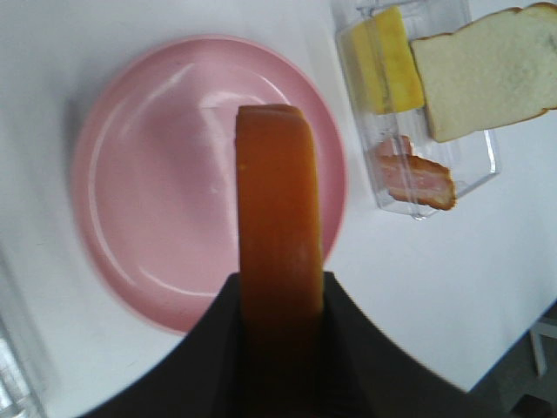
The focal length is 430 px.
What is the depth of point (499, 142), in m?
0.53
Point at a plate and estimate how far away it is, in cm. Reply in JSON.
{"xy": [155, 178], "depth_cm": 30.2}
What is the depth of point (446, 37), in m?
0.42
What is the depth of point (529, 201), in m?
0.57
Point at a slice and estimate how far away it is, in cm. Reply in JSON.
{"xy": [488, 74], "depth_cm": 40.3}
